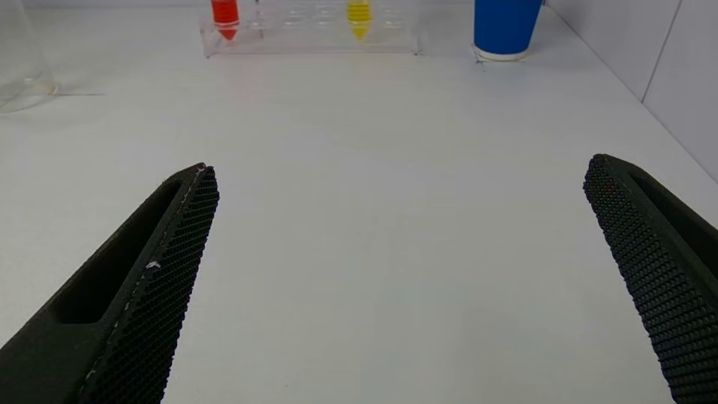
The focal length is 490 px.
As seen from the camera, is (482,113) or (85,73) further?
(85,73)

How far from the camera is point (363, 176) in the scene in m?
0.357

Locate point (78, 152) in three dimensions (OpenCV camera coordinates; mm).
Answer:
(-223, -40, 388)

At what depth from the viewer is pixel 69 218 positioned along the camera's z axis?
326 millimetres

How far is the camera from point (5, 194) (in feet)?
1.139

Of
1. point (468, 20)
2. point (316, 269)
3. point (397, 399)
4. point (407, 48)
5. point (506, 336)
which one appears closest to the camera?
point (397, 399)

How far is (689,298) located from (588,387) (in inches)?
6.52

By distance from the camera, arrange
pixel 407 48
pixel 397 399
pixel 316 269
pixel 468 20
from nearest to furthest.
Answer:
pixel 397 399 → pixel 316 269 → pixel 407 48 → pixel 468 20

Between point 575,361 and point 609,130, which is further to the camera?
point 609,130

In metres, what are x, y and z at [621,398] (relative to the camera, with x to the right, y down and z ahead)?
(0.120, 0.089, 0.221)

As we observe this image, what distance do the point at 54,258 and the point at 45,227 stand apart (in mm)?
33

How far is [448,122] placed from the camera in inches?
16.36

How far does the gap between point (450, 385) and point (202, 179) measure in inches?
6.45

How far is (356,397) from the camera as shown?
0.224m

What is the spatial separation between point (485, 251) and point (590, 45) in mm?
369

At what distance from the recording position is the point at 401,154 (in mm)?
379

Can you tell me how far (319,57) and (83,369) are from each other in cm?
49.2

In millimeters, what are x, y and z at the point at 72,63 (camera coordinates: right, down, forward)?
(-310, -150, 526)

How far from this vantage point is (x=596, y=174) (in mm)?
120

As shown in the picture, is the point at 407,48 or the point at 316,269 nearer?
the point at 316,269

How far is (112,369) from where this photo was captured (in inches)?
2.91

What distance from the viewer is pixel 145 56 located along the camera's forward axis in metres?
0.534

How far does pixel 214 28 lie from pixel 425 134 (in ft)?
0.927
